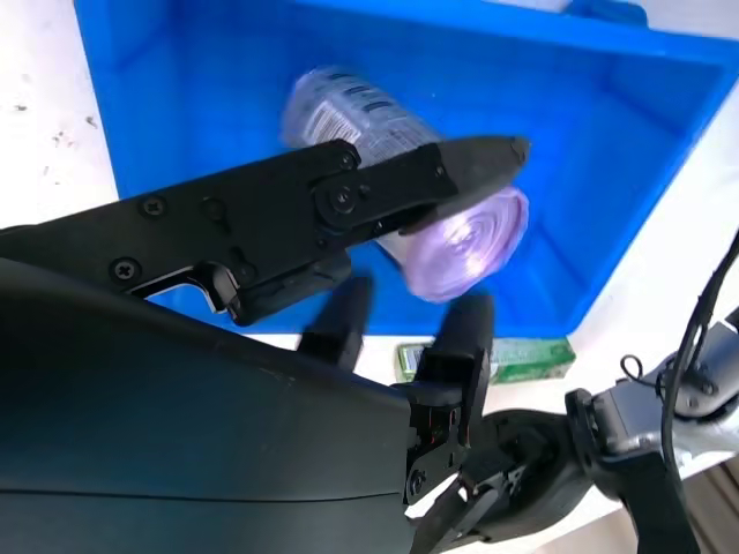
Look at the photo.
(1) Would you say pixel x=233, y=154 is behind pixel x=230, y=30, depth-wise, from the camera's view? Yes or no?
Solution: Yes
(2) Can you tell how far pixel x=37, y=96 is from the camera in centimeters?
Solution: 21.4 cm
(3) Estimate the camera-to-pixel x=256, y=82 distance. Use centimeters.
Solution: 22.7 cm
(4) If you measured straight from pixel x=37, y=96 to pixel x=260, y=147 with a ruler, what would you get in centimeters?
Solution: 10.4 cm
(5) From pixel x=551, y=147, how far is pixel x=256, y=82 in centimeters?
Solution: 18.0 cm
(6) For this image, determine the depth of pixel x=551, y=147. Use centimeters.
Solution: 28.4 cm
